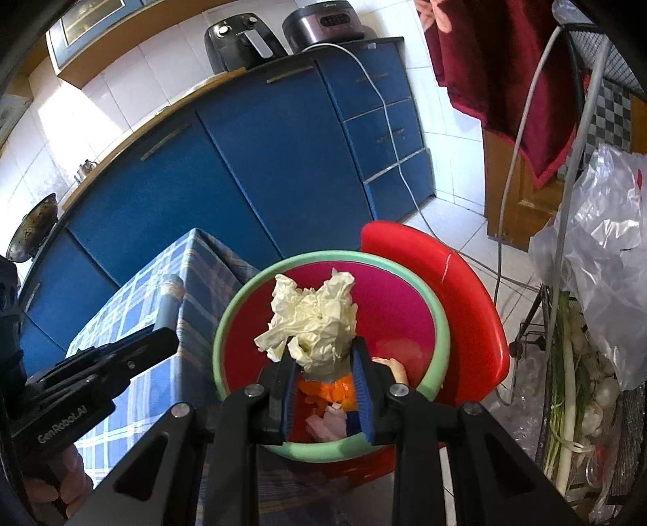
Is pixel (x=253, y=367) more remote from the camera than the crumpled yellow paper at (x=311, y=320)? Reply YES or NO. YES
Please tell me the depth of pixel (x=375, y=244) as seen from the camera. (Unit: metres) 0.341 metres
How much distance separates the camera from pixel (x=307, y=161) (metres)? 0.696 metres
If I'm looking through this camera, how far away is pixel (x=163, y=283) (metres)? 0.159 metres
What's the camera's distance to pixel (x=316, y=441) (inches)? 13.5 inches
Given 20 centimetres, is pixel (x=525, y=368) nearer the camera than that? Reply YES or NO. NO
